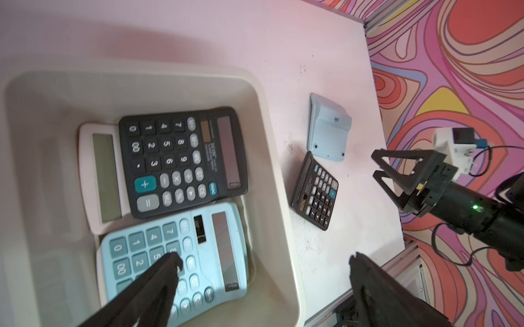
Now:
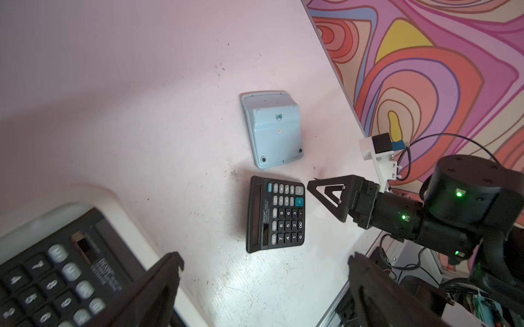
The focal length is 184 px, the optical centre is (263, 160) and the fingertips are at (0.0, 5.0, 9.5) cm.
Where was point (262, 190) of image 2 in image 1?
[310, 166]
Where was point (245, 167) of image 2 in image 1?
[300, 146]
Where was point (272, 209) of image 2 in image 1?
[313, 186]
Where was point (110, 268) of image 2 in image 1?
[215, 152]
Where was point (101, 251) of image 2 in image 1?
[214, 137]
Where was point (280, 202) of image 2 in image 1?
[319, 184]
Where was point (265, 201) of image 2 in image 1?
[310, 177]
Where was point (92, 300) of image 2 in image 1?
[198, 167]
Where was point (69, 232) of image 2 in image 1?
[201, 114]
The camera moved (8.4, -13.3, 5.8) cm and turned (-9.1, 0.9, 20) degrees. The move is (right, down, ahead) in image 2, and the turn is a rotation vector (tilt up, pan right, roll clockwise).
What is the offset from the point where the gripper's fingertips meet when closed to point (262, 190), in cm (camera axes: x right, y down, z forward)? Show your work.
Same point in image 1: (310, 166)
Lens distortion: small
Corrected for the turn = (310, 166) rotated by (9.1, -0.9, -20) degrees = (302, 121)
Parallax in y = 121 − 190 = -69 px
Pixels from centre = 121 − 160 = -39 px
Depth = (focal length × move down − pixels from centre × move ahead) ÷ parallax = (184 × (-13.3) − (-39) × 5.8) ÷ (-69) = (-2447.2 − (-226.2)) ÷ (-69) = -2221 ÷ (-69) = 32.2 cm
Right of the camera ≈ -0.2 cm
Down from the camera ≈ 4.9 cm
Offset = (right, down, depth) − fingertips = (-0.2, 4.9, 32.2) − (0.0, 5.0, 9.5) = (-0.2, -0.1, 22.7) cm
If I closed now, would that point be between the fingertips? no
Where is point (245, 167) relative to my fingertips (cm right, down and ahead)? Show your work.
Same point in image 1: (300, 146)
Lens distortion: small
Corrected for the turn = (300, 146) rotated by (9.1, -0.9, -20) degrees = (286, 105)
Parallax in y = 105 − 167 = -62 px
Pixels from centre = 105 − 160 = -55 px
Depth = (focal length × move down − pixels from centre × move ahead) ÷ parallax = (184 × (-13.3) − (-55) × 5.8) ÷ (-62) = (-2447.2 − (-319)) ÷ (-62) = -2128.2 ÷ (-62) = 34.3 cm
Right of the camera ≈ -3.3 cm
Down from the camera ≈ 1.1 cm
Offset = (right, down, depth) − fingertips = (-3.3, 1.1, 34.3) − (0.0, 5.0, 9.5) = (-3.3, -3.9, 24.8) cm
If I closed now, would that point be between the fingertips? no
